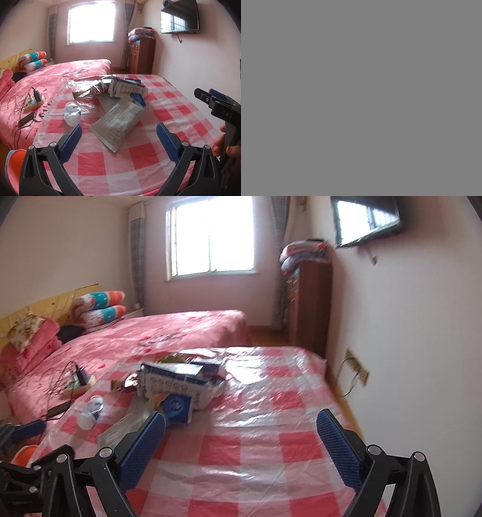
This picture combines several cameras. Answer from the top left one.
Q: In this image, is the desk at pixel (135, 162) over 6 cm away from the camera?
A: yes
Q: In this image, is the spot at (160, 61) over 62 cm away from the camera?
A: yes
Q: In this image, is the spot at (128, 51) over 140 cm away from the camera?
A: yes
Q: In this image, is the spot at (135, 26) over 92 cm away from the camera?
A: yes
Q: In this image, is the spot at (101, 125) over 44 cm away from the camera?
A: no
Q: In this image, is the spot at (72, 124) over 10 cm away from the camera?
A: yes
